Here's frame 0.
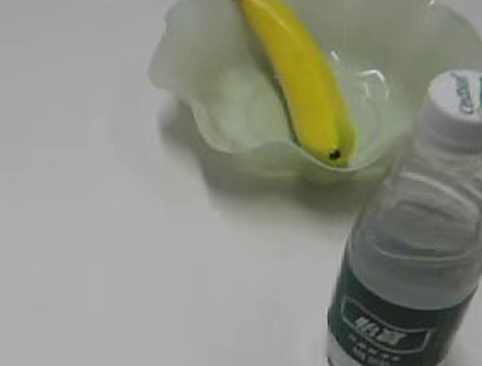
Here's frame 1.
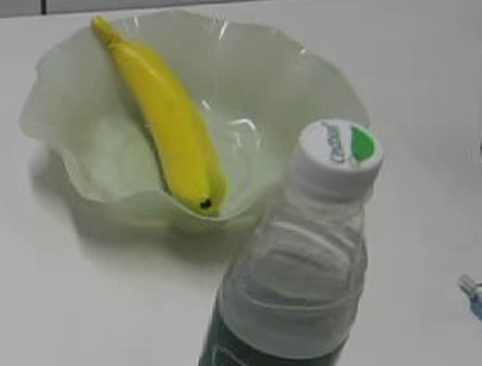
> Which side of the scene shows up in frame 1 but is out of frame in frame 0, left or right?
right
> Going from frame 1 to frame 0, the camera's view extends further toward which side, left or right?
left
